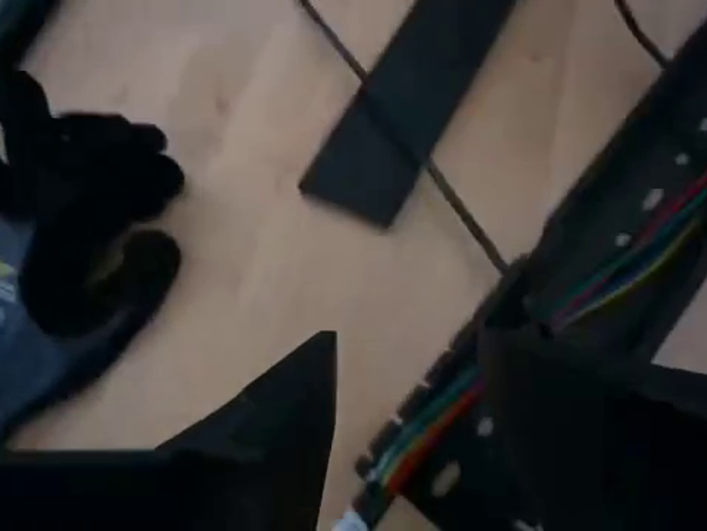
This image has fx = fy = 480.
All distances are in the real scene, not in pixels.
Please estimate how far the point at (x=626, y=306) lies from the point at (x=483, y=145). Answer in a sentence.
As the crow flies, the point at (x=626, y=306) to the point at (x=483, y=145) is 9.9 cm.

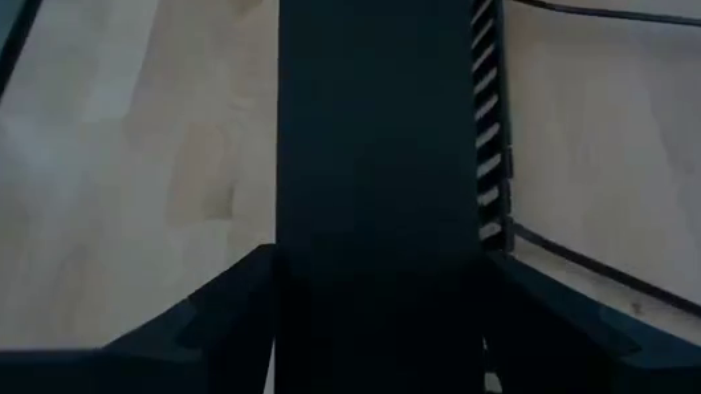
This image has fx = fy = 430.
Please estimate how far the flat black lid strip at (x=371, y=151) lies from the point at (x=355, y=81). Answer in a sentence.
As the crow flies, the flat black lid strip at (x=371, y=151) to the point at (x=355, y=81) is 1.9 cm.

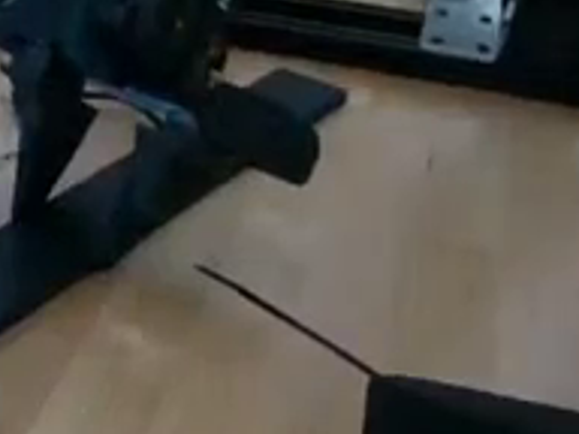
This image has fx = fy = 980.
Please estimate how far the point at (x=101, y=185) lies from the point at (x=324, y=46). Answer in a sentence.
As the crow flies, the point at (x=101, y=185) to the point at (x=324, y=46) is 23.9 cm.

